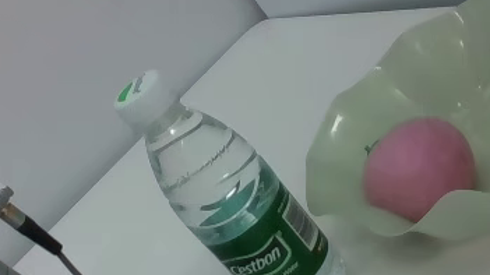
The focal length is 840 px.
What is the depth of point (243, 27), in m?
1.00
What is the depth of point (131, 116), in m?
0.45
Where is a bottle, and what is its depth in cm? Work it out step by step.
Location: (222, 189)
Endpoints: (193, 231), (267, 165)
Size in pixels = √((267 − 193)² + (231 − 165)²) = 99 px
Actual size ≈ 5.7 cm
Distance from the camera = focal length × actual size ÷ size in pixels = 840 × 5.7 ÷ 99 = 48.4 cm
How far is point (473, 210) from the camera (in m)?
0.43
